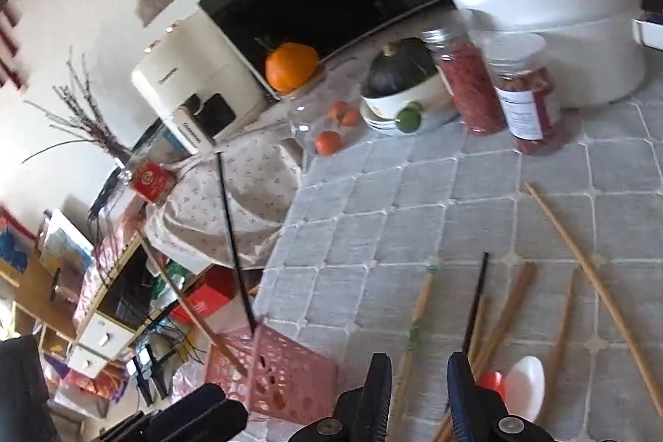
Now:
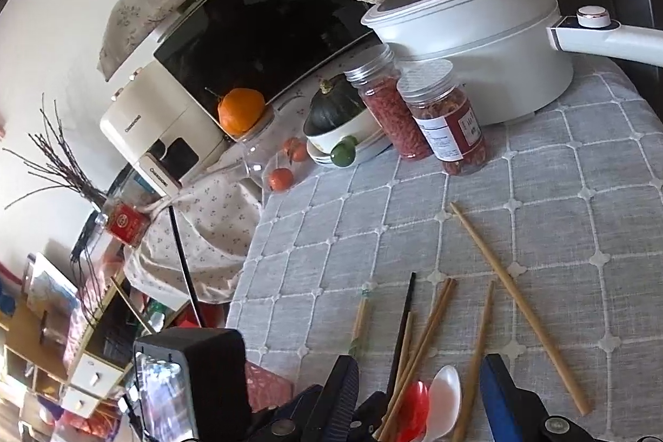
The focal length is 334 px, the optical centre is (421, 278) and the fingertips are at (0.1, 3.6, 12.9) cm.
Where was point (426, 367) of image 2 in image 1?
[501, 355]
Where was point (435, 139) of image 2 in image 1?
[517, 114]
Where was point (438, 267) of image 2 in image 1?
[514, 249]
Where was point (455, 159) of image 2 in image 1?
[534, 138]
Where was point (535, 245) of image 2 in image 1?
[616, 237]
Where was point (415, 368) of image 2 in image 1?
[489, 356]
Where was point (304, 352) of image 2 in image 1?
[352, 329]
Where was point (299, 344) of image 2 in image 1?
[347, 320]
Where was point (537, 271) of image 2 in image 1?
[619, 264]
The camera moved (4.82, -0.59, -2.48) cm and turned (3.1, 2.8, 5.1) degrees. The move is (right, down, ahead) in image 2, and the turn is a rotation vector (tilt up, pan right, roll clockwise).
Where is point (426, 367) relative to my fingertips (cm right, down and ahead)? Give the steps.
In image 1: (501, 355)
Lens distortion: small
Corrected for the turn = (501, 355) rotated by (-3.1, -2.8, -5.1) degrees = (492, 367)
Disparity in x = 492 - 426 = 66 px
Pixels from centre = 492 - 421 = 71 px
Depth = (focal length · move right - pixels from centre · move ahead) / disparity = (334 · 4.82 - 71 · (-2.48)) / 66 = (1609.88 - (-176.08)) / 66 = 1785.96 / 66 = 27.1 cm
Right of the camera ≈ 0.5 cm
Down from the camera ≈ 7.4 cm
From the fingertips = (right, down, depth) - fingertips = (0.5, 7.4, 27.1) - (0.1, 3.6, 12.9) = (0.4, 3.8, 14.2) cm
Between the fingers? no
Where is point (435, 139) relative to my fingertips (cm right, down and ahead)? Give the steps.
In image 1: (517, 114)
Lens distortion: too large to triangulate
Depth by eye ≈ 31.2 cm
Right of the camera ≈ 1.4 cm
Down from the camera ≈ -13.9 cm
From the fingertips = (right, down, depth) - fingertips = (1.4, -13.9, 31.2) - (0.1, 3.6, 12.9) = (1.3, -17.5, 18.3) cm
Between the fingers? no
